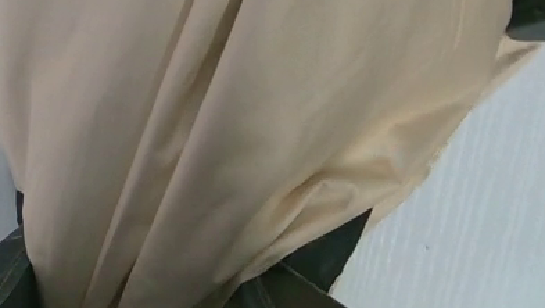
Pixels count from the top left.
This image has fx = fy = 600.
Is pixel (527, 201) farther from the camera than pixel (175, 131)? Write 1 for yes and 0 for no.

1

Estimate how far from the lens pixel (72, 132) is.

97 millimetres

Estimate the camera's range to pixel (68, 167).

98 millimetres

